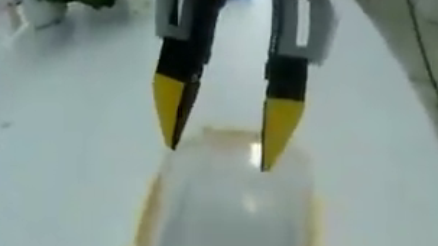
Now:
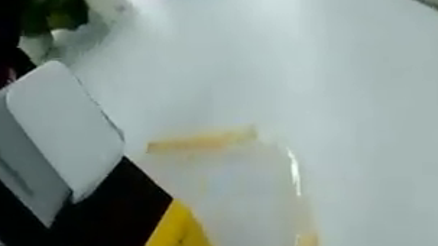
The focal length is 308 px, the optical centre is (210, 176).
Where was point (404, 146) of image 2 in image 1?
[370, 176]
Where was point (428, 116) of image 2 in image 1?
[391, 160]
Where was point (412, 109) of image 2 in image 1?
[380, 153]
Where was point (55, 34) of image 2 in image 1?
[72, 6]
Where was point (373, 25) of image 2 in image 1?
[362, 85]
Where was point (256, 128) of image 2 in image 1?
hidden
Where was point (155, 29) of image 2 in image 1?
hidden
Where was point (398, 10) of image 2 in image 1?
[383, 78]
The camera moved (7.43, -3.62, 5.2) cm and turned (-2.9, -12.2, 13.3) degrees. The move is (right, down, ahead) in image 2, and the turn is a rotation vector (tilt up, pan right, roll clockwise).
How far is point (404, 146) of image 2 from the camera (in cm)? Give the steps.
Match in image 1: (370, 176)
Lens distortion: too large to triangulate
Depth: about 19.4 cm
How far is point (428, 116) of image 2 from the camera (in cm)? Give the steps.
Match in image 1: (391, 160)
Lens distortion: too large to triangulate
Depth: about 19.7 cm
